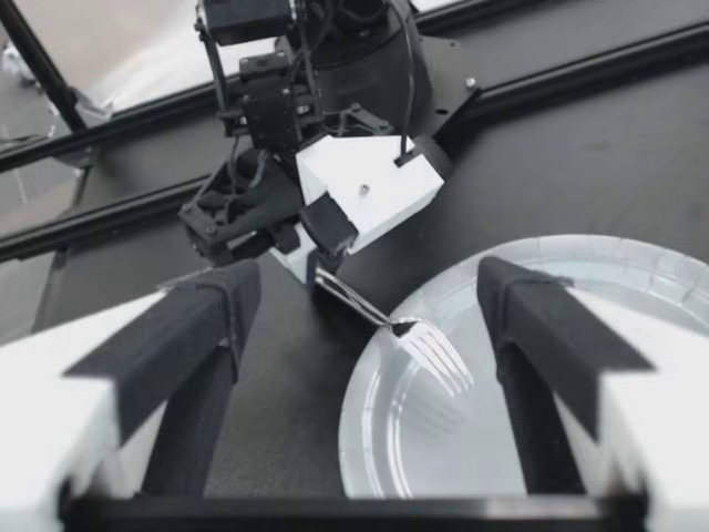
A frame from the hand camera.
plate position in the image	622,267
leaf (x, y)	not visible
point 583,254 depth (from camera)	0.47 m
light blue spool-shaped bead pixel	not found
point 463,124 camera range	0.63 m
